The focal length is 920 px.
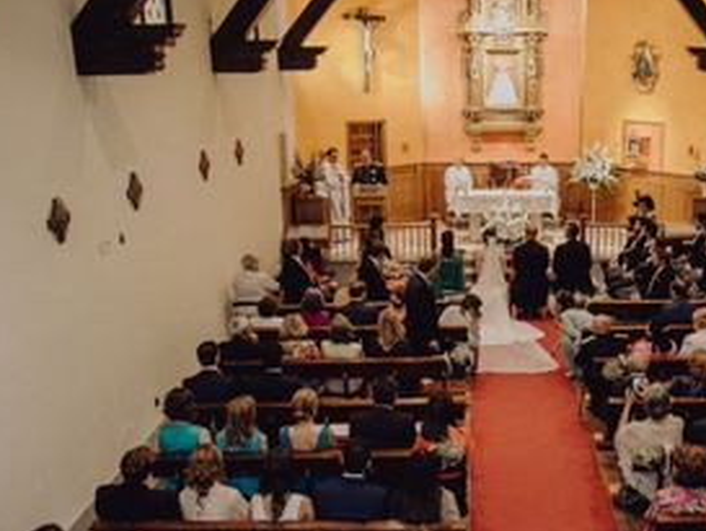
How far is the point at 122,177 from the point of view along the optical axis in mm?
7892

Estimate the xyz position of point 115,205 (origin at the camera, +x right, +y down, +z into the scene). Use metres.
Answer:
(-1.81, -0.45, 7.70)

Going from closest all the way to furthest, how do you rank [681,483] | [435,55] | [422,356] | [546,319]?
1. [681,483]
2. [422,356]
3. [546,319]
4. [435,55]

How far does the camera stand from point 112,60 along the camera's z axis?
6.97 m

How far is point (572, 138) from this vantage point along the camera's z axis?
17.9 m

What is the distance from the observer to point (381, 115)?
1796 centimetres

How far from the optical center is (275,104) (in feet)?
44.7

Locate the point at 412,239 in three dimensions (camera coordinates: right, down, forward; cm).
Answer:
(110, -44, 1650)

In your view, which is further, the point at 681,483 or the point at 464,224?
the point at 464,224

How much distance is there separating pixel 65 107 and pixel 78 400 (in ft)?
6.66

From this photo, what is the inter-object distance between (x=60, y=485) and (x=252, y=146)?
253 inches

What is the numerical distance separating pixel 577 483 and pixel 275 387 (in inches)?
95.9

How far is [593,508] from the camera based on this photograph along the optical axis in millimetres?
6495

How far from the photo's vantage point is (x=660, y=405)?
5.75 metres

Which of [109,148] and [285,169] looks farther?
[285,169]

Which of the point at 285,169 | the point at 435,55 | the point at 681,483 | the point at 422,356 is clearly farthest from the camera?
the point at 435,55

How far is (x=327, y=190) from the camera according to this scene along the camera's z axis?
14.8 metres

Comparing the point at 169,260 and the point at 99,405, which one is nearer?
the point at 99,405

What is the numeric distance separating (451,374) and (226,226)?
3.83m

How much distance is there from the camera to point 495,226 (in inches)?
579

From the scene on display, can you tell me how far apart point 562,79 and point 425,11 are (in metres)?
2.91

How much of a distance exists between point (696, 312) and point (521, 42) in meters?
10.4

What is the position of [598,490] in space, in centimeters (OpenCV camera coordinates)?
(187, 172, 677)
